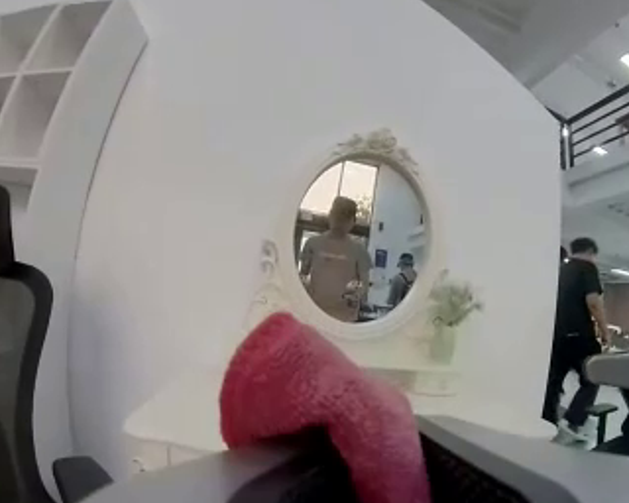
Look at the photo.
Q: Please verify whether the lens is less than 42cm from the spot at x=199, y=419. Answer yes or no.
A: No
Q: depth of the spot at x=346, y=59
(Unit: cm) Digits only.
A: 108.5
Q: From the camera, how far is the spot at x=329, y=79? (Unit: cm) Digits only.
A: 106.9
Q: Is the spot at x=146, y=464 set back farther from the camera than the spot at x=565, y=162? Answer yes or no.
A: No
